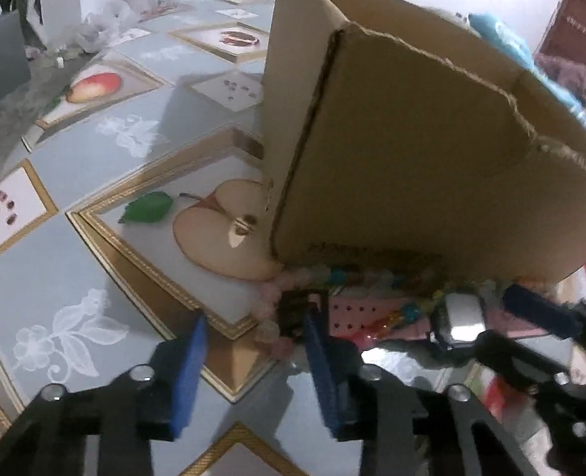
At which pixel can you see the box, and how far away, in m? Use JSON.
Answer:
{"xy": [429, 184], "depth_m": 0.104}

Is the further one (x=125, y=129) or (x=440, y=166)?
(x=125, y=129)

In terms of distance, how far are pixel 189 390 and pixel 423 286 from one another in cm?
13.2

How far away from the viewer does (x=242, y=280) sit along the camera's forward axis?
0.462 ft

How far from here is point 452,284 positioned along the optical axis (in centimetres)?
17.1

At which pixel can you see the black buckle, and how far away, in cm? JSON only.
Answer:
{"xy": [295, 311], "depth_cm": 13.5}

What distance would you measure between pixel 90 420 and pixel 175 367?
3.0 cm

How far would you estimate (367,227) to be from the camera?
127 mm

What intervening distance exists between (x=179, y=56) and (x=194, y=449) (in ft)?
1.064

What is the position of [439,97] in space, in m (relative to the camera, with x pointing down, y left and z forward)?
(-0.039, -0.043, 0.073)

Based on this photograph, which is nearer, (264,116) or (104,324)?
(104,324)

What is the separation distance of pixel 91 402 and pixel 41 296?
0.081 m

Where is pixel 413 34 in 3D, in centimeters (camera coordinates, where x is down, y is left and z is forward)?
(-19.8, -12.5, 23.5)

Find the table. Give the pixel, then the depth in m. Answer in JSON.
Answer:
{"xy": [66, 274], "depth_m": 0.115}

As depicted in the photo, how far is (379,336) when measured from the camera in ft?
0.433

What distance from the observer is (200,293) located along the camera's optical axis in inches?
5.19

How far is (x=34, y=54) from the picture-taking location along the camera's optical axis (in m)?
1.006

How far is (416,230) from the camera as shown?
130 millimetres

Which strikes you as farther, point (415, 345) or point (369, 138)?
point (415, 345)

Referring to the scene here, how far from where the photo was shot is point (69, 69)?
0.994 m
